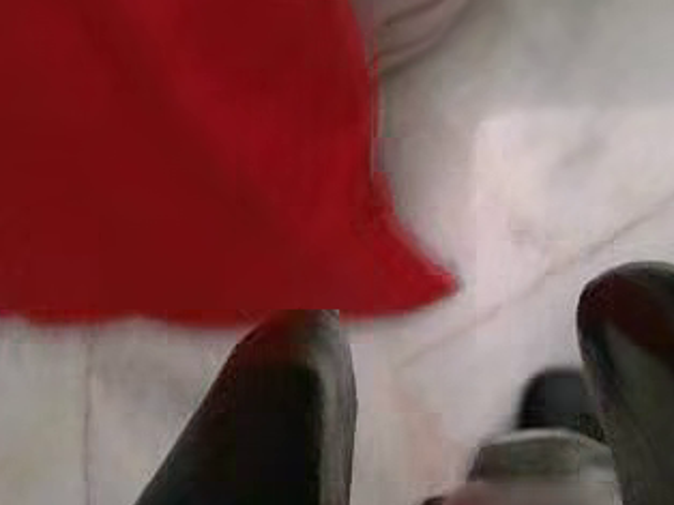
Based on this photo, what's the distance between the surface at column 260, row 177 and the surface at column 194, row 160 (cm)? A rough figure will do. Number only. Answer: 4
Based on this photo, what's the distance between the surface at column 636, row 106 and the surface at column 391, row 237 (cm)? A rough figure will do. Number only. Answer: 21
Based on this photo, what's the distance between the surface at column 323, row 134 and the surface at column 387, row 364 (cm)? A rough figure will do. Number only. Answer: 23
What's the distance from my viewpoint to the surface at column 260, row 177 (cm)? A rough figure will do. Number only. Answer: 47
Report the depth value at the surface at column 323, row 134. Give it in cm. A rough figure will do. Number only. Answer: 48
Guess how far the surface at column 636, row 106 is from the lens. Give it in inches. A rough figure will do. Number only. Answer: 25
